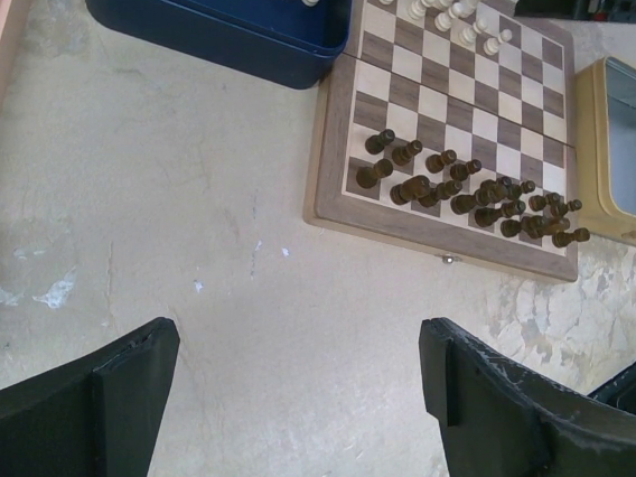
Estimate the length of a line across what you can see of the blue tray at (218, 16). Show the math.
Actual size ≈ 16.9 cm
Edges: (121, 31), (347, 31)
Size in the image = 347 - 121 = 226 px
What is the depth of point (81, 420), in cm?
8.9
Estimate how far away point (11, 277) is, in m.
0.292
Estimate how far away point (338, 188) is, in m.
0.376
